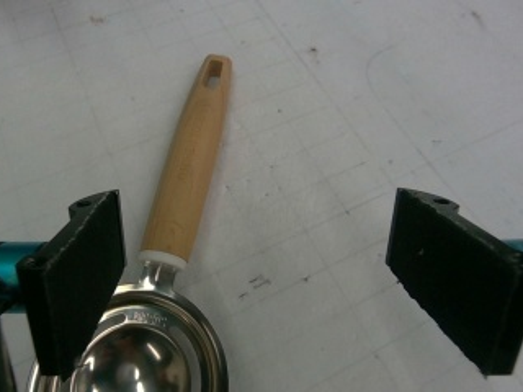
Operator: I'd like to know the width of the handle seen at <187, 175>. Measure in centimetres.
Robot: 2.2 cm wide.
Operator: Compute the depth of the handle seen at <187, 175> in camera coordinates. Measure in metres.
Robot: Approximately 0.160 m.
